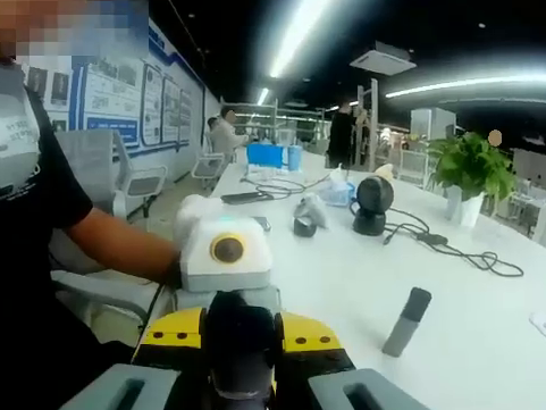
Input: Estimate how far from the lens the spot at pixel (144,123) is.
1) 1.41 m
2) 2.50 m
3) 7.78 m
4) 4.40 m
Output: 2)
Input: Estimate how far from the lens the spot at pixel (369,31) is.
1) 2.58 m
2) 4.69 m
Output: 1)
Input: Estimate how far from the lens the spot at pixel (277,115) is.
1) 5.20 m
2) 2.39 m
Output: 1)
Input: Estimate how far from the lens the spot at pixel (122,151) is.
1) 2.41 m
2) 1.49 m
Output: 2)
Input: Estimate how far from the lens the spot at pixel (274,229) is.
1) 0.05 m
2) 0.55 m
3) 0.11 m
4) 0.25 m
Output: 2)
